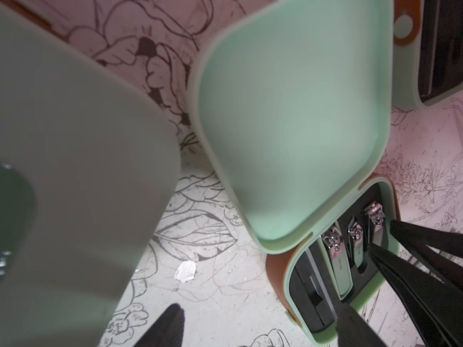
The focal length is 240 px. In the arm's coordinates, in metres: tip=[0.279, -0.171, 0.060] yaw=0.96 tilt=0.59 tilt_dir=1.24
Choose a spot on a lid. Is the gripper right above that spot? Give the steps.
Lid: at (289, 88)
Spot straight below the gripper: (215, 256)
Error right in the picture ≈ 0.037 m
Error up in the picture ≈ 0.083 m
Picture right, in the arm's axes = (cos(yaw), sin(yaw)) = (cos(0.96), sin(0.96)) = (0.574, 0.819)
Picture up, in the arm's axes = (-sin(yaw), cos(yaw)) = (-0.819, 0.574)
Move = error right · picture right + error up · picture up = 0.037 · (0.574, 0.819) + 0.083 · (-0.819, 0.574) = (-0.047, 0.078) m
Target = tip + move = (0.279, -0.171) + (-0.047, 0.078) = (0.232, -0.093) m
Length of the move = √((-0.047)² + 0.078²) = 0.091 m
Lined up (within 0.02 m)? 0.091 ≥ 0.02, so no
